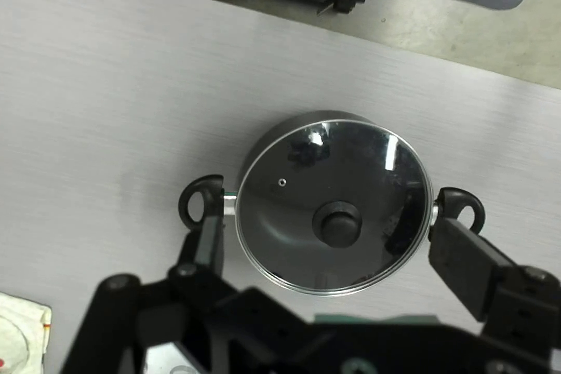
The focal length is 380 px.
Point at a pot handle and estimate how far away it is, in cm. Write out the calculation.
Position in the image: (208, 185)
Opposite edges: (178, 202), (223, 202)
Span in pixels = 223 − 178 = 45 px
True span ≈ 5.7 cm
Distance from the camera = focal length × true span ÷ span in pixels = 380 × 5.7 ÷ 45 = 48.1 cm
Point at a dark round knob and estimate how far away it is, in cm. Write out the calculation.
Position in the image: (337, 218)
Opposite edges: (312, 224), (361, 224)
Span in pixels = 361 − 312 = 49 px
True span ≈ 5.9 cm
Distance from the camera = focal length × true span ÷ span in pixels = 380 × 5.9 ÷ 49 = 45.8 cm
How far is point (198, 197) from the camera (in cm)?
60.2
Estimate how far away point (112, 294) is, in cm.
10.4
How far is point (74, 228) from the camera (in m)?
0.630
